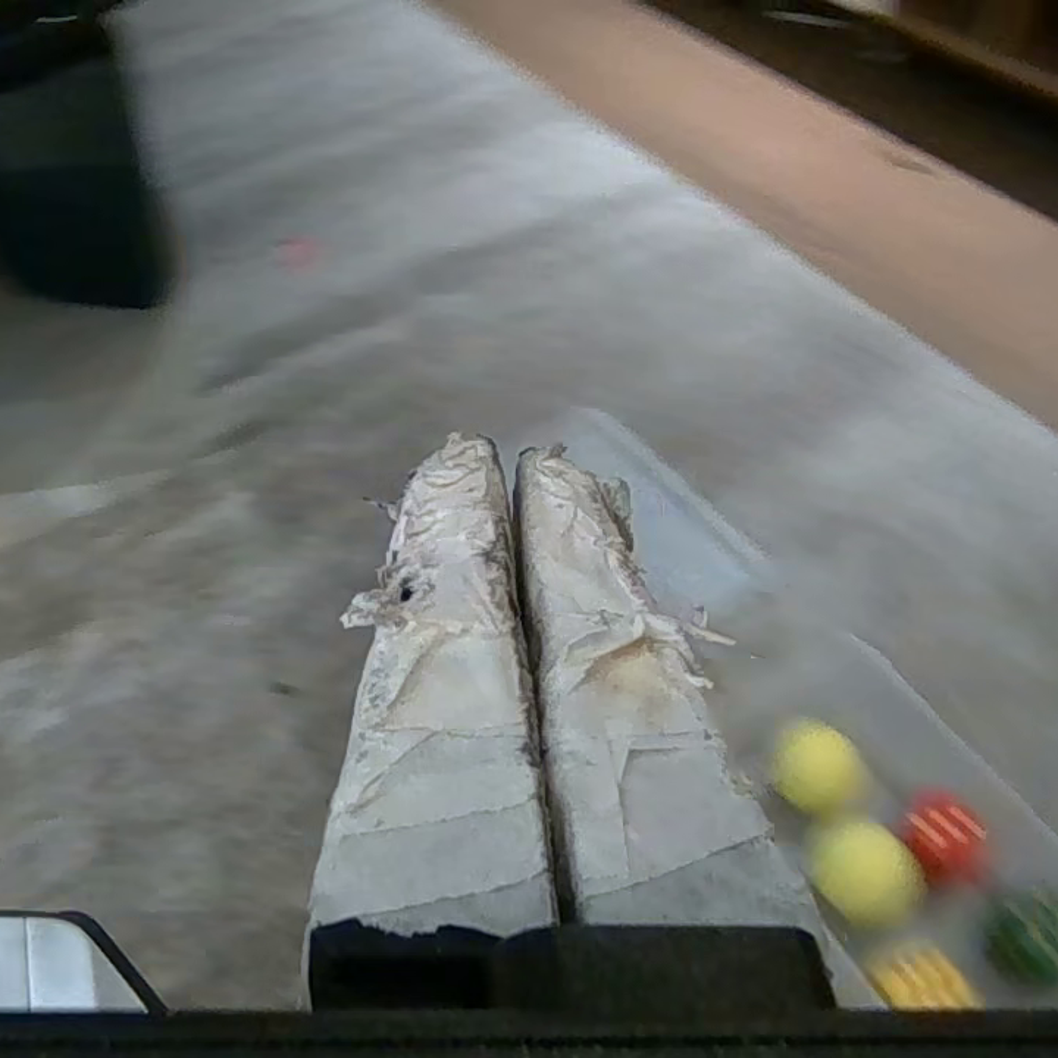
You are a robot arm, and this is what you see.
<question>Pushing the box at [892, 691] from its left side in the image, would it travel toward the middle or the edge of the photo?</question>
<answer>the edge</answer>
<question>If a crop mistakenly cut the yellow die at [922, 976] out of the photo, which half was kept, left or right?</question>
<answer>left</answer>
